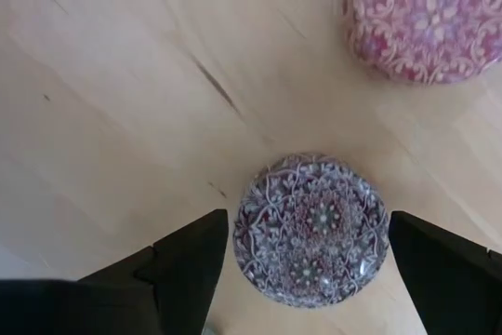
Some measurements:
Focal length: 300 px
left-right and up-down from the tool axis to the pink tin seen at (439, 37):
0.045 meters to the right; 0.063 meters up
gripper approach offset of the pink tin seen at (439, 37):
0.015 meters
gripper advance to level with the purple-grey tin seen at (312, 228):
0.007 meters
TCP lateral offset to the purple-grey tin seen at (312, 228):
0.003 meters to the right
